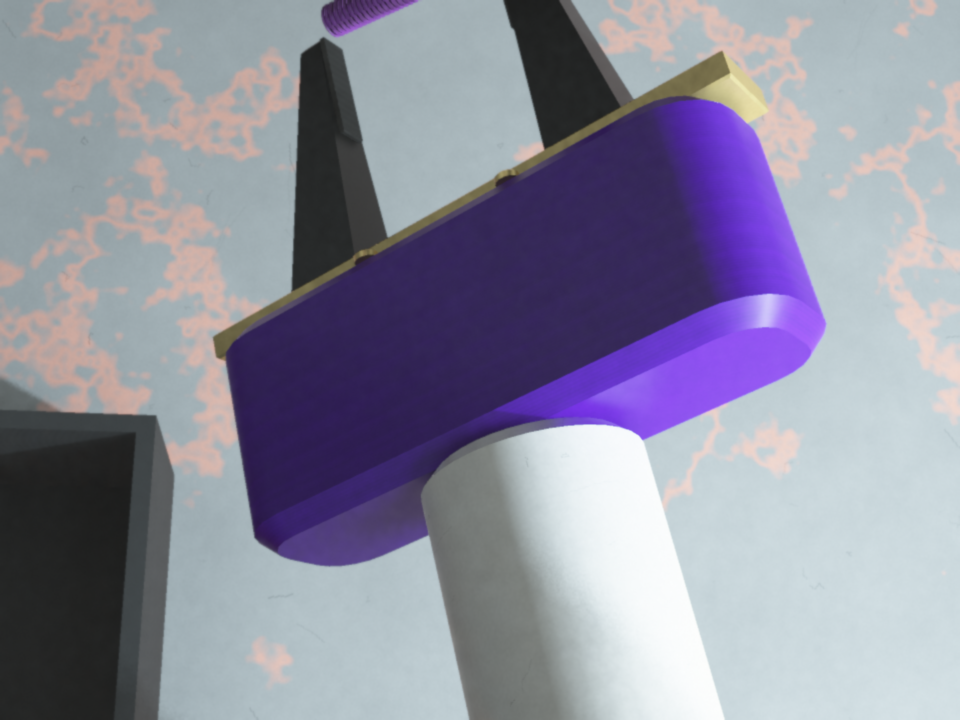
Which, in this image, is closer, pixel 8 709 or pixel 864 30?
pixel 8 709

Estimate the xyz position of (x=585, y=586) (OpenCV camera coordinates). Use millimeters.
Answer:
(17, 37, 239)

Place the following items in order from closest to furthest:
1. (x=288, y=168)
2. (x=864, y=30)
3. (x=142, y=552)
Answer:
(x=142, y=552) → (x=288, y=168) → (x=864, y=30)

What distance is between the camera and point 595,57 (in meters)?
0.281

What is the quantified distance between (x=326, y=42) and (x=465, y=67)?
0.246m

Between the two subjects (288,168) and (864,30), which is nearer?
(288,168)

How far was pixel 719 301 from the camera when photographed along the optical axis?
23.8cm

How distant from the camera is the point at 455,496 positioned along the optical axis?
0.832ft

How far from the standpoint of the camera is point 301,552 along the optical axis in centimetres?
28.9

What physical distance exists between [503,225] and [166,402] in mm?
272

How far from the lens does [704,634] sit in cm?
50.8

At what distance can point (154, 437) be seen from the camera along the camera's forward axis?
429 mm

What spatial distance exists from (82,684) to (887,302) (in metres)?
0.322

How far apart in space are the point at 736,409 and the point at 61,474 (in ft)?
0.782

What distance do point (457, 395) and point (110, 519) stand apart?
0.865 feet

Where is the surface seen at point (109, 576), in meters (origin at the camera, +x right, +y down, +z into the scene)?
(-0.123, 0.072, 0.486)

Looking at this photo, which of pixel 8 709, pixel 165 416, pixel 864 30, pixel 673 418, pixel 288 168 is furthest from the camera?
pixel 864 30

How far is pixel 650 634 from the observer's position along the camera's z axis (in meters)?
0.239

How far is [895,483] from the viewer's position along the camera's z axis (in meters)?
0.534

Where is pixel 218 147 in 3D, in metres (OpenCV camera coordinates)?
(-0.097, -0.079, 0.542)

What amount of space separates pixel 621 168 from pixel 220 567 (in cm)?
28.4

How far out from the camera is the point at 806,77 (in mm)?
583

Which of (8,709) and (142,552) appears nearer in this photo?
(142,552)
